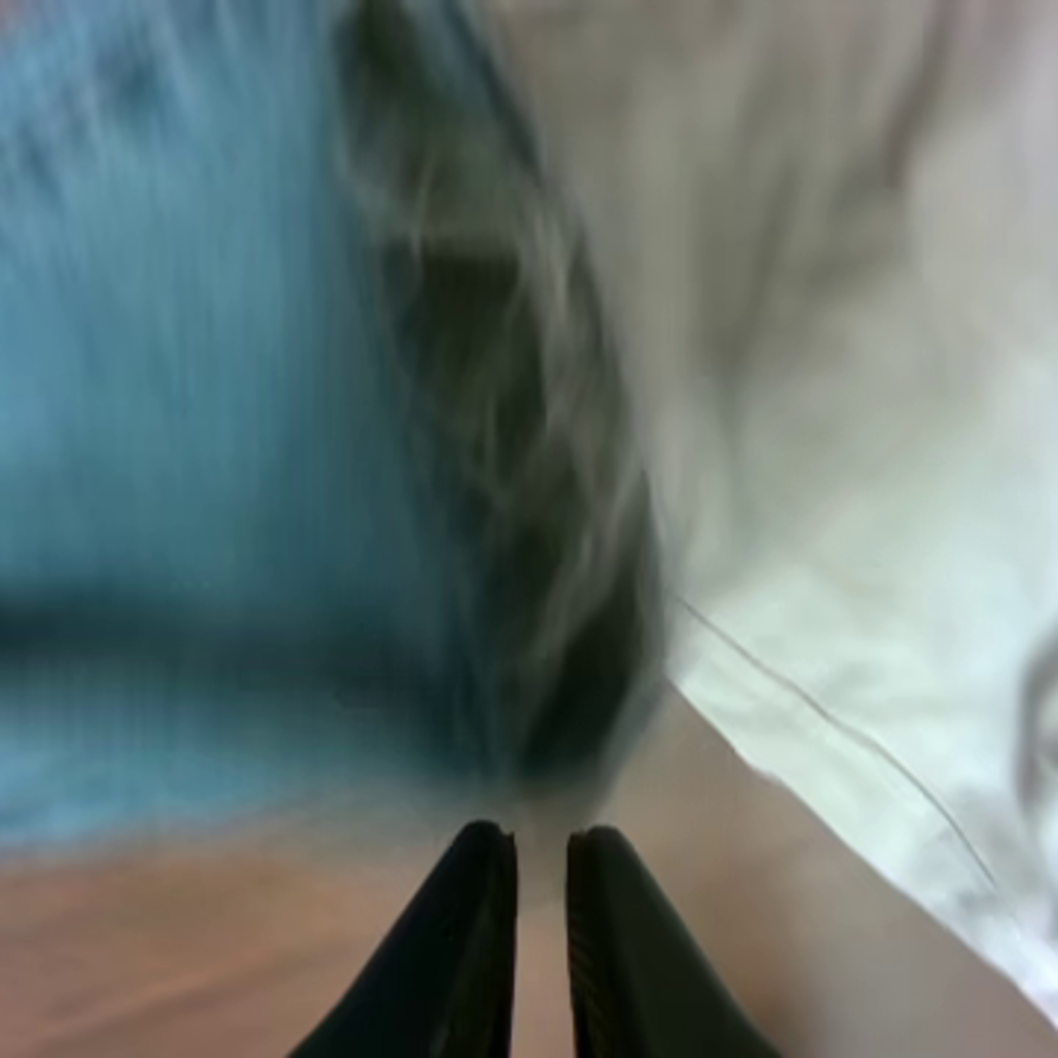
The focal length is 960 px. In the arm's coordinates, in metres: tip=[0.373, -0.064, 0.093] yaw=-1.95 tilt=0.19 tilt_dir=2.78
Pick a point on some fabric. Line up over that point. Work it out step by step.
Fabric: at (48, 586)
Where the gripper would land: (539, 418)
Error right in the image ≈ -0.105 m
Error up in the image ≈ -0.043 m
Image right, in the arm's axes = (cos(yaw), sin(yaw)) = (cos(-1.95), sin(-1.95)) = (-0.370, -0.929)
Image up, in the arm's axes = (-sin(yaw), cos(yaw)) = (0.929, -0.370)
Move = error right * image right + error up * image up = -0.105 * (-0.370, -0.929) + (-0.043) * (0.929, -0.370) = (-0.001, 0.113) m
Goal = tip + move = (0.373, -0.064) + (-0.001, 0.113) = (0.372, 0.049) m
Distance to move = sqrt((-0.001)^2 + 0.113^2) = 0.113 m
Lined up to begin with (within 0.02 m)? 0.113 >= 0.02, so no
